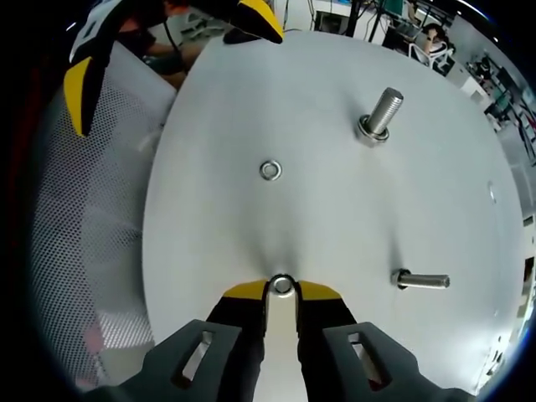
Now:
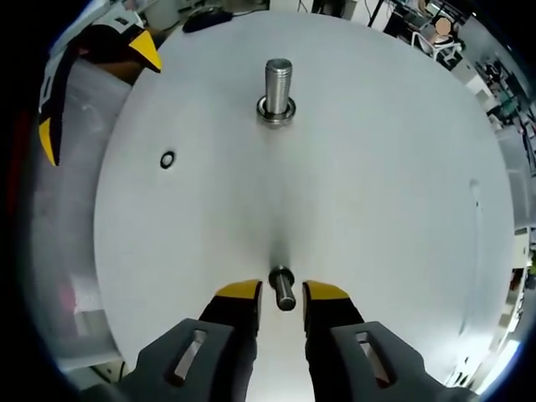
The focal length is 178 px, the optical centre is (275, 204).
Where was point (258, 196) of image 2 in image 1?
[374, 208]
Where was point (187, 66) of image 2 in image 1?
[251, 75]
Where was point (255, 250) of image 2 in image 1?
[378, 258]
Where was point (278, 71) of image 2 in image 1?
[395, 99]
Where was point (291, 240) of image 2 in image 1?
[401, 244]
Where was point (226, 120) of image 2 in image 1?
[325, 135]
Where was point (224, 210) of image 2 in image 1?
[348, 223]
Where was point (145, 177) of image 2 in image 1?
[236, 189]
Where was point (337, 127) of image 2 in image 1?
[408, 148]
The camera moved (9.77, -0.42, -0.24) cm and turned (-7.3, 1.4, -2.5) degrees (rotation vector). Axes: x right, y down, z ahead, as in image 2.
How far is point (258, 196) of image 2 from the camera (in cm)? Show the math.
Same point in image 1: (374, 208)
Lens distortion: too large to triangulate
Depth by eye ≈ 14.4 cm
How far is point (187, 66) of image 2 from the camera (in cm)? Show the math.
Same point in image 1: (251, 75)
Lens distortion: too large to triangulate
Depth by eye ≈ 17.5 cm
